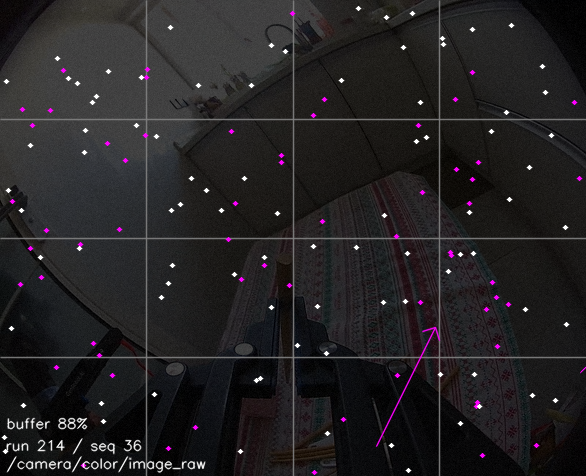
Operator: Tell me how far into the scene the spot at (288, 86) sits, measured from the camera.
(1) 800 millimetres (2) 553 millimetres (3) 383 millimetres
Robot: 1
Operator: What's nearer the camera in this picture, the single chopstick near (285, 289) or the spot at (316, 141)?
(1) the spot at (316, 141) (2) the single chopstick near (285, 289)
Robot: 2
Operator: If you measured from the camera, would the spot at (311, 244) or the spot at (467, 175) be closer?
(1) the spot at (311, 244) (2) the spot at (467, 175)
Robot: 1
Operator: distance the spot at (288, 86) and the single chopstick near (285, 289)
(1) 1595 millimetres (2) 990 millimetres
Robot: 2
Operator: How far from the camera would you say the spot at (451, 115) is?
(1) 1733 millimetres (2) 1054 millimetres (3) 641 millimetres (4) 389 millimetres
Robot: 3
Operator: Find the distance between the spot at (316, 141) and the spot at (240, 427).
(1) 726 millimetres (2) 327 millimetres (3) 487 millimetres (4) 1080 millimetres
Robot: 4
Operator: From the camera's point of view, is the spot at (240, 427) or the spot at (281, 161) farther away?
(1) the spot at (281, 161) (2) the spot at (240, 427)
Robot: 1
